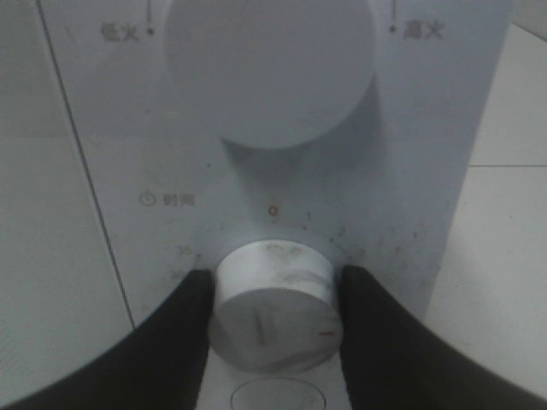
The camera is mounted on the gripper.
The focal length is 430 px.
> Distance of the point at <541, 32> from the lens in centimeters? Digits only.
73.4
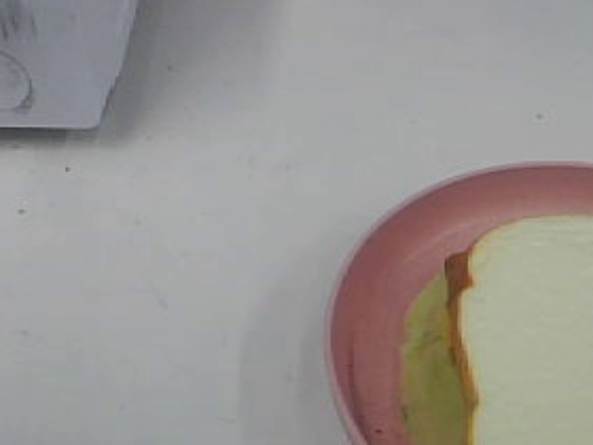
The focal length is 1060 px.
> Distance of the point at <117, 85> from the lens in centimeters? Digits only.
58.2
